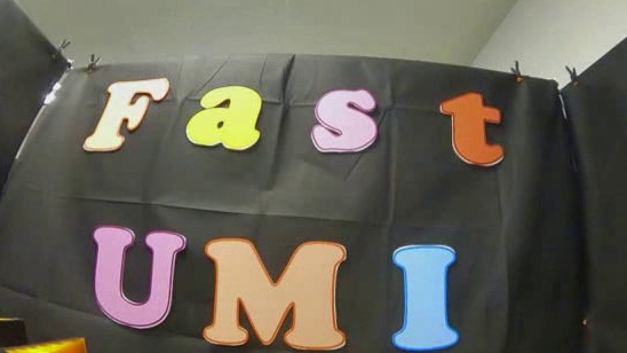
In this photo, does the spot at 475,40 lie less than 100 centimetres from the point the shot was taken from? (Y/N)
N.
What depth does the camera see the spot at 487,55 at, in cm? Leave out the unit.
214.3
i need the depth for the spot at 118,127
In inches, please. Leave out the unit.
43.9
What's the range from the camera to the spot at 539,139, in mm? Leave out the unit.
1041
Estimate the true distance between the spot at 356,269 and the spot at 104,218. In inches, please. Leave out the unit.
28.8
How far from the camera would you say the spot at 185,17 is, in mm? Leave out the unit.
2203
